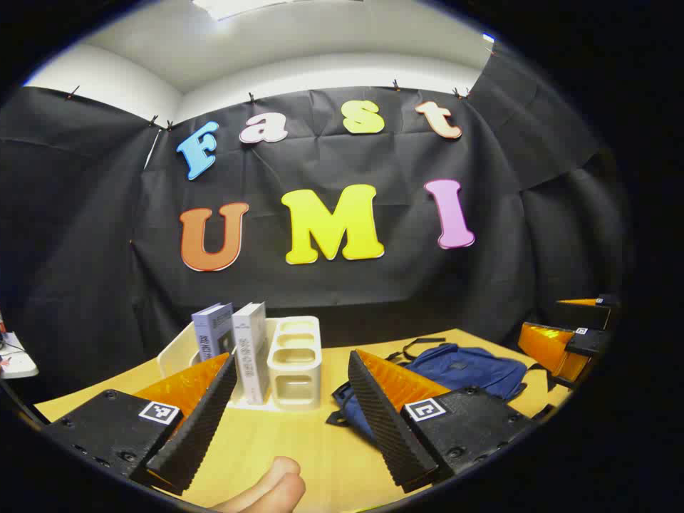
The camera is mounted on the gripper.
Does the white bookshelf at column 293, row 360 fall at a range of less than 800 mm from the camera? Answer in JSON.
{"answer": true}
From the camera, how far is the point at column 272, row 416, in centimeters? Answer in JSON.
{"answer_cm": 31.0}
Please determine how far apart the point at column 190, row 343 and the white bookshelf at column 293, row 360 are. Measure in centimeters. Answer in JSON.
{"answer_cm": 27.6}
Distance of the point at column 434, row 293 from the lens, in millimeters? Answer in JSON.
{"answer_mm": 735}
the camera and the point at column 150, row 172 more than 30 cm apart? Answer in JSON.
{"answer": true}
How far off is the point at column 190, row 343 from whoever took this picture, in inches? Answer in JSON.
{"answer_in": 16.6}
